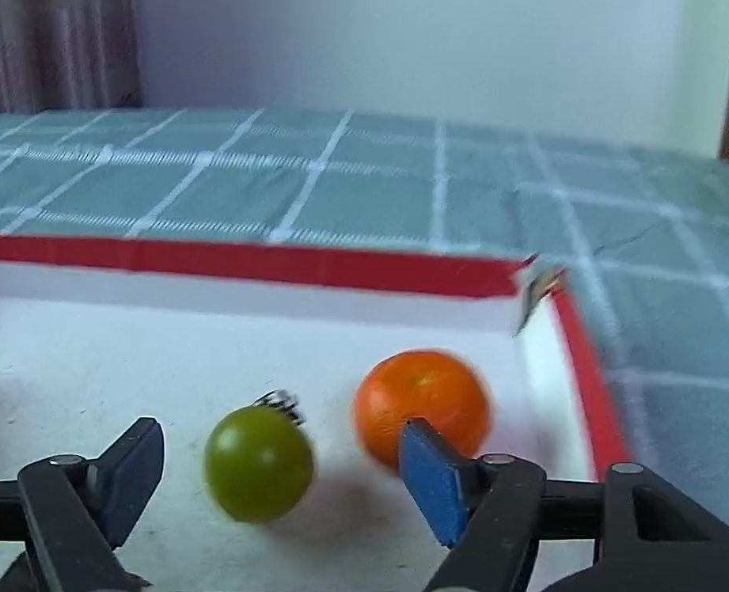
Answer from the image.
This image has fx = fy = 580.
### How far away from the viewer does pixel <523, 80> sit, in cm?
96.7 cm.

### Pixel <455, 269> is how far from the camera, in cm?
25.3 cm.

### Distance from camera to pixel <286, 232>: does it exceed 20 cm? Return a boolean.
True

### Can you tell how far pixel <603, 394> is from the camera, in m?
0.180 m.

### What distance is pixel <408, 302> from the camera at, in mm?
257 mm.

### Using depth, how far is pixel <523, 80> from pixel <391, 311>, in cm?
84.9 cm.

